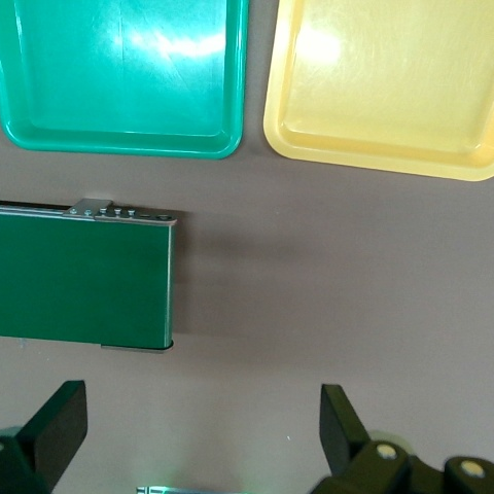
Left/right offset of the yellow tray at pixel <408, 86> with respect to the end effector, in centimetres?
Roughly 19.5 cm to the right for the yellow tray at pixel <408, 86>.
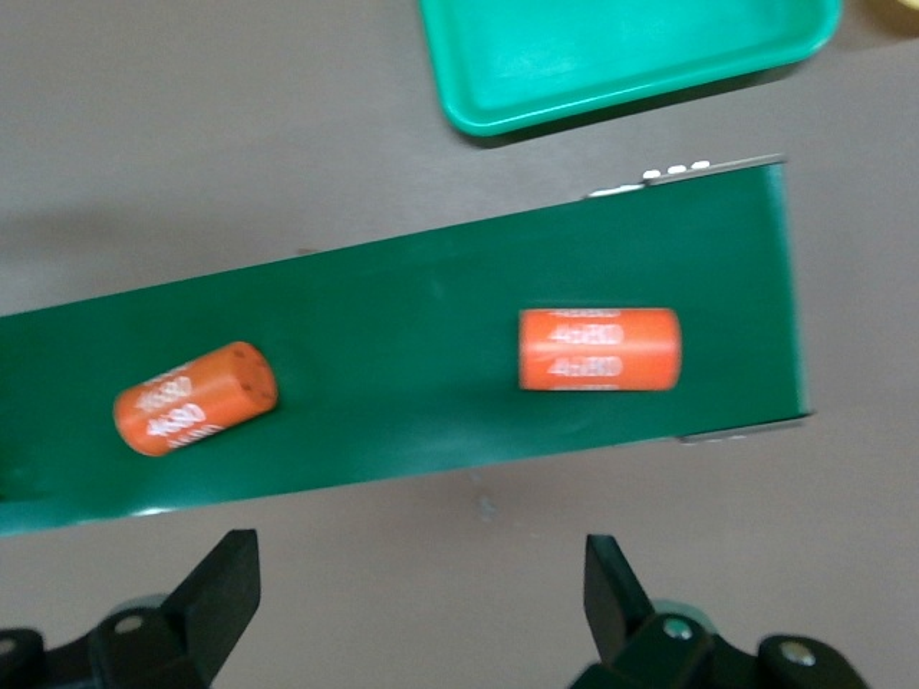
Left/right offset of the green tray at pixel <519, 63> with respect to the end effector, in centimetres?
Roughly 5.1 cm to the right for the green tray at pixel <519, 63>.
